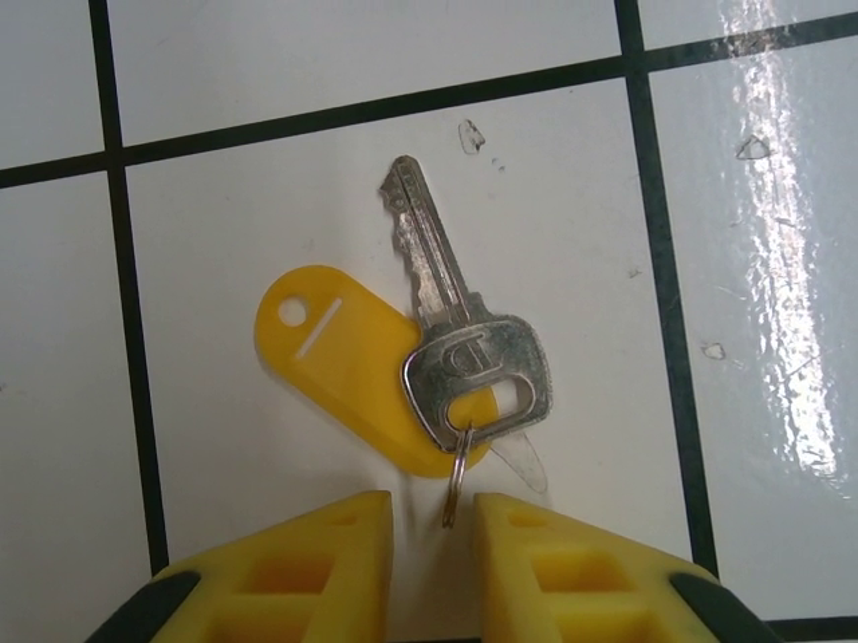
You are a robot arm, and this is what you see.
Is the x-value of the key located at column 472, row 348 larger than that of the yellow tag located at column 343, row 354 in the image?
yes
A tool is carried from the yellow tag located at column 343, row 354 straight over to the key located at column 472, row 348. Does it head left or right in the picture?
right
